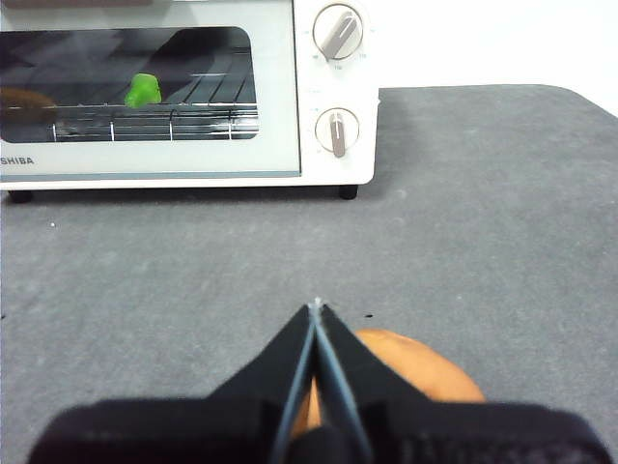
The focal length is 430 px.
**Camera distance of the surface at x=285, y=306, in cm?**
30.1 cm

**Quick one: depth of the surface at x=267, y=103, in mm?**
354 mm

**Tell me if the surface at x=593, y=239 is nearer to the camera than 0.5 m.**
yes

